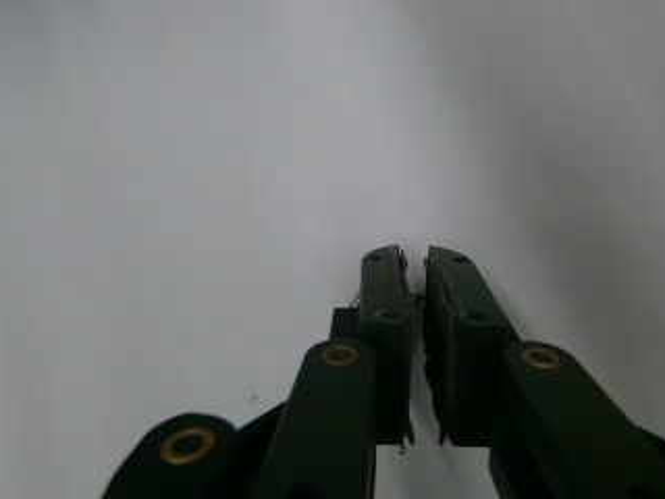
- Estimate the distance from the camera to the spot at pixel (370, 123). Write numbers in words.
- Thirteen centimetres.
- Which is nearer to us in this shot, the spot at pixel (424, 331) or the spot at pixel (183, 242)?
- The spot at pixel (424, 331).
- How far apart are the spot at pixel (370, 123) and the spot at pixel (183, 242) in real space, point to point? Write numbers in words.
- Six centimetres.
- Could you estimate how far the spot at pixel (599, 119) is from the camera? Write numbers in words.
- Twelve centimetres.
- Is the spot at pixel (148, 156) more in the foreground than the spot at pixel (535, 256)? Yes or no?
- No.
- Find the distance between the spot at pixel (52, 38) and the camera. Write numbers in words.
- Fifteen centimetres.
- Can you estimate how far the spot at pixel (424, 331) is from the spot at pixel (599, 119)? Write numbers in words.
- Eight centimetres.
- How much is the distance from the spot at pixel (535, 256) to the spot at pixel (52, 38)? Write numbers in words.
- Sixteen centimetres.
